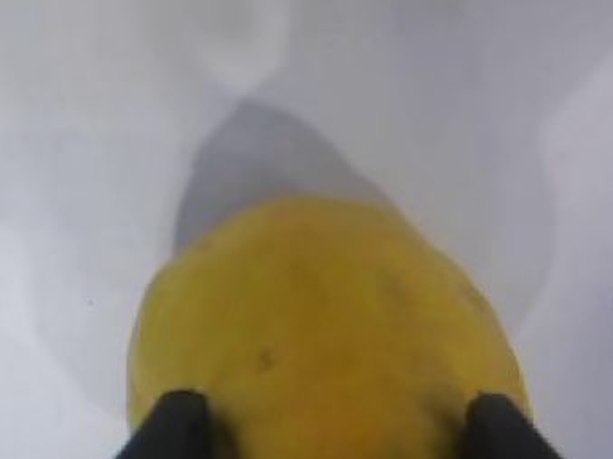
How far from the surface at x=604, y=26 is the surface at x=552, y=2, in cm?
1.1 cm
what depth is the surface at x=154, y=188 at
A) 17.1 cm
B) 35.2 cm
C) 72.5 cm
A
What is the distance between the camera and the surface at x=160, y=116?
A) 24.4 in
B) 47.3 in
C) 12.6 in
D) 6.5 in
D
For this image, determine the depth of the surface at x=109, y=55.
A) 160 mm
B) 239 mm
A
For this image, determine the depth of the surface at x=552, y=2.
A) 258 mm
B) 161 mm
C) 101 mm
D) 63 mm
B
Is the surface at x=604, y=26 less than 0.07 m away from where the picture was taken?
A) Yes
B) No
B
